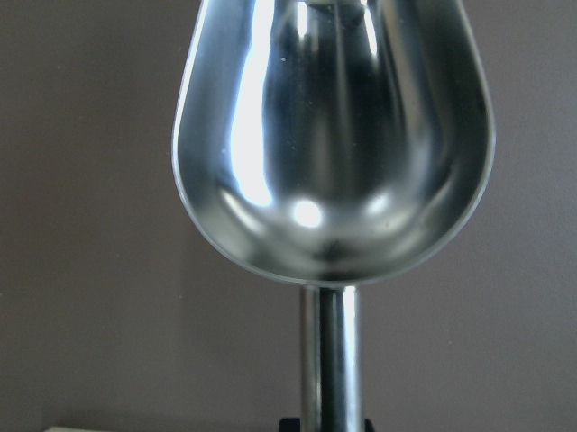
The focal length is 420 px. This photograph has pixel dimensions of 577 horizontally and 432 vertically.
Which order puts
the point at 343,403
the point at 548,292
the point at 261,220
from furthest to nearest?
the point at 548,292 → the point at 261,220 → the point at 343,403

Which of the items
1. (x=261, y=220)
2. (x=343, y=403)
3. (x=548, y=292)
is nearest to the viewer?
(x=343, y=403)

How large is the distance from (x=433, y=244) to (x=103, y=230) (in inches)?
7.39

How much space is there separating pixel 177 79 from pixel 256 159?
0.409ft

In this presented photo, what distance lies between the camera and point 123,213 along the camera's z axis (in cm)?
23.9

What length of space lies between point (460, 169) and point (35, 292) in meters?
0.23

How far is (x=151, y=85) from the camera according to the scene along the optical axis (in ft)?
0.78

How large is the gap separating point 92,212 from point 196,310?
8.2 cm

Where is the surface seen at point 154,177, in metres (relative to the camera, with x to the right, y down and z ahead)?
(-0.077, -0.021, 0.238)

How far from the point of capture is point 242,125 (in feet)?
0.47

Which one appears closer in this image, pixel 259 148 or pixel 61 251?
pixel 259 148

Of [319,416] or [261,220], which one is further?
[261,220]

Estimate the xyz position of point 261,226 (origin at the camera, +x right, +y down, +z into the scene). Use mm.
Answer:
(-9, 4, 135)

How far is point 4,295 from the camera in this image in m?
0.24

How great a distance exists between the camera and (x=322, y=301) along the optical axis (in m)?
0.11

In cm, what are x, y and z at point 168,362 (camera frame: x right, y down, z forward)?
(-6.9, 8.4, 23.8)

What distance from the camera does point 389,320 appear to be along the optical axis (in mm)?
233

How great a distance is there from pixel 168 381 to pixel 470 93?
212mm

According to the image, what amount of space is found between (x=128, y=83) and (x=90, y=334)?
146mm

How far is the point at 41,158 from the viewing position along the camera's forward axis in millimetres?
241

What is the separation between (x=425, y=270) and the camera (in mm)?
233

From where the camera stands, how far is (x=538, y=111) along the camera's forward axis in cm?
23.1

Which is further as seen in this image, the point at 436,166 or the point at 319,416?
the point at 436,166
